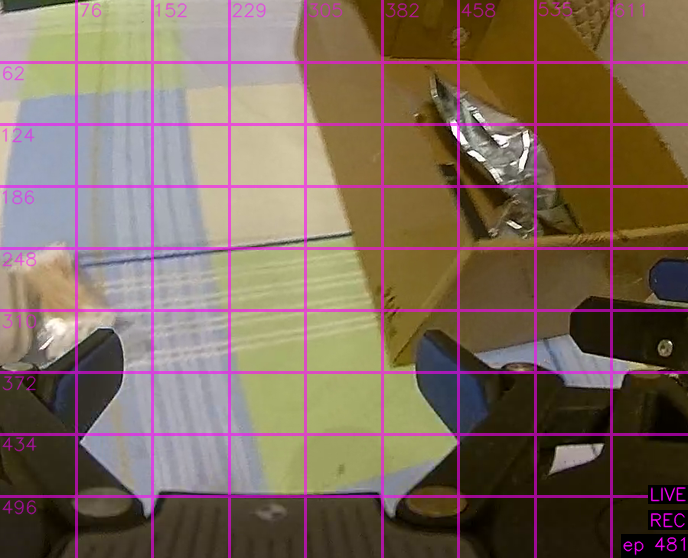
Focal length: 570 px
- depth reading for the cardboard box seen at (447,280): 29 centimeters.
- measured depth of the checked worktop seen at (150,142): 42 centimeters.
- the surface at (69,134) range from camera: 40 centimeters.
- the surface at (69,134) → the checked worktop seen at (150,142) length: 7 centimeters.
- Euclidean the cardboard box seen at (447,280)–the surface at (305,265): 13 centimeters.
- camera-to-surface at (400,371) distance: 37 centimeters.
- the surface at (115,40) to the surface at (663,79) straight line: 83 centimeters.
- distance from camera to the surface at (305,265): 39 centimeters.
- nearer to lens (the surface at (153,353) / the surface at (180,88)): The surface at (153,353).
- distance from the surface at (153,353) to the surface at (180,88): 25 centimeters.
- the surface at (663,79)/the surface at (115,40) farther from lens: The surface at (663,79).
